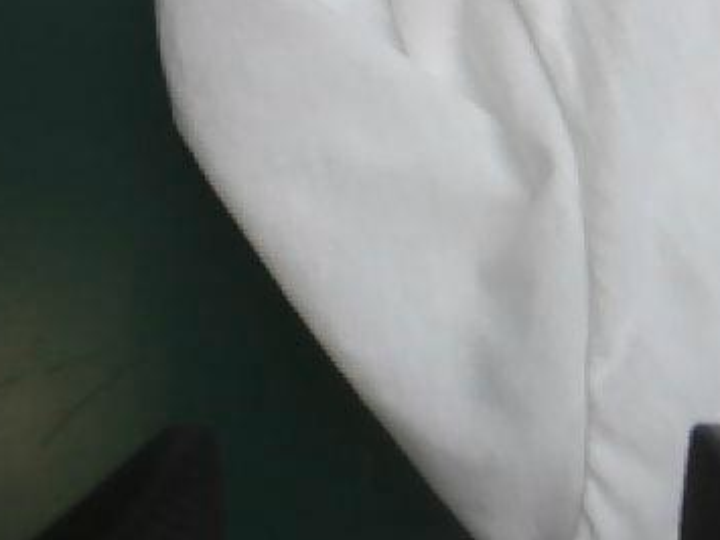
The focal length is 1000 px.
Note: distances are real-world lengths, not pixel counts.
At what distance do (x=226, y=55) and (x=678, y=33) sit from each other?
4.10 inches

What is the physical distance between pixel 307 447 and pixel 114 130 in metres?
0.086

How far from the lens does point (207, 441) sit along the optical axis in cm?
11.4

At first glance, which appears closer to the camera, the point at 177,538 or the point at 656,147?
the point at 177,538

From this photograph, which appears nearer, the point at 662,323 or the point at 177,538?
the point at 177,538

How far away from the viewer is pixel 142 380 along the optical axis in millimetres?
236

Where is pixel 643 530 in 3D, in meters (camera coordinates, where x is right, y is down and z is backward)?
(0.062, 0.057, -0.217)

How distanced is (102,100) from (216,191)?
34 mm

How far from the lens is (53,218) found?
0.784 ft

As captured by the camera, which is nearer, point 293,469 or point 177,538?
point 177,538

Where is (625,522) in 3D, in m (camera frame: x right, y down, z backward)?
(0.058, 0.055, -0.217)

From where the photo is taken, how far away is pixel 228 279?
0.236m

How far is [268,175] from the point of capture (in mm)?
217

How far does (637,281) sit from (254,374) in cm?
9.1

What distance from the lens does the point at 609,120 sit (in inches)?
9.02

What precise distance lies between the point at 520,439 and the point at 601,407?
2.3 centimetres

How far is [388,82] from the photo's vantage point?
0.729 ft

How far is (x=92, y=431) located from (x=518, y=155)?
11.6 cm

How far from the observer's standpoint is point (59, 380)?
238 mm

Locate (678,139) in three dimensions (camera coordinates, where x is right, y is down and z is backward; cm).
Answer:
(7.4, -3.1, -22.8)

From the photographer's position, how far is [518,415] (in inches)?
8.57
